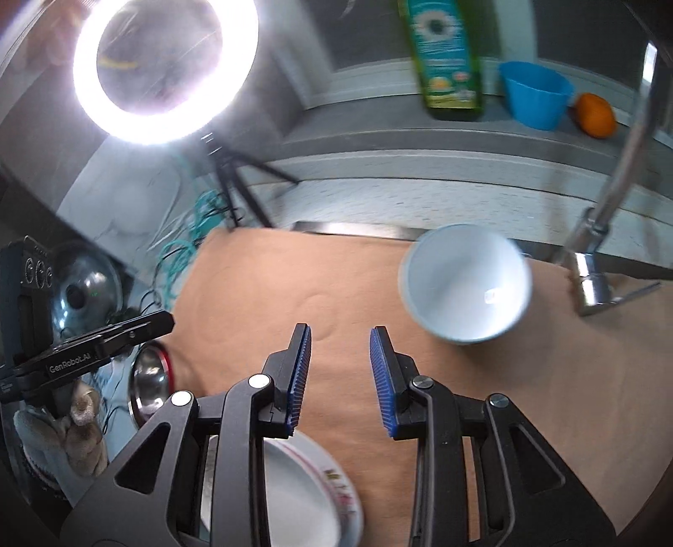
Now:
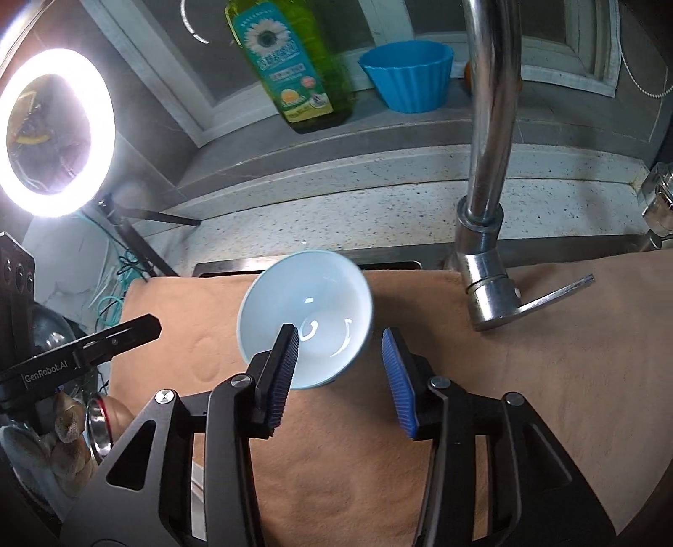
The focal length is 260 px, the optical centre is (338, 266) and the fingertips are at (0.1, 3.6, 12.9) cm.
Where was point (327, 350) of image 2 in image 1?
[469, 315]
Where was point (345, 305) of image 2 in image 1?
[486, 277]
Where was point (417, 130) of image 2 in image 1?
[536, 144]
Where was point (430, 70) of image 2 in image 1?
[560, 98]
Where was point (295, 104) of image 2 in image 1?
[442, 91]
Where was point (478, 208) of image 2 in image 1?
[599, 218]
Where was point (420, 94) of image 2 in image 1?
[546, 115]
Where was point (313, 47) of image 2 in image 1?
[471, 47]
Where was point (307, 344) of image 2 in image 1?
[449, 307]
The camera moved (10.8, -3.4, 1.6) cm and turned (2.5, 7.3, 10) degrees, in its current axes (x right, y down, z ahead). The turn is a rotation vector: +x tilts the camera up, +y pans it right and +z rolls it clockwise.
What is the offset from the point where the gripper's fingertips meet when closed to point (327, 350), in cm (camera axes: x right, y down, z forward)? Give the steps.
In image 1: (469, 315)
Lens distortion: too large to triangulate
Depth ≈ 19.7 cm
Right of the camera ≈ -0.8 cm
Down from the camera ≈ 6.6 cm
Offset = (right, down, depth) - fingertips = (-0.8, 6.6, 19.7) - (0.1, 3.6, 12.9) = (-0.9, 3.0, 6.8) cm
Between the fingers? no
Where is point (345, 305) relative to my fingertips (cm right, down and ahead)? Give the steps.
In image 1: (486, 277)
Lens distortion: too large to triangulate
Depth ≈ 19.7 cm
Right of the camera = (x - centre x) * depth / focal length = (345 - 338) * 19.7 / 260 = 0.5 cm
Down from the camera = (y - centre y) * depth / focal length = (305 - 266) * 19.7 / 260 = 3.0 cm
Offset = (right, down, depth) - fingertips = (0.5, 3.0, 19.7) - (0.1, 3.6, 12.9) = (0.4, -0.6, 6.8) cm
Between the fingers? no
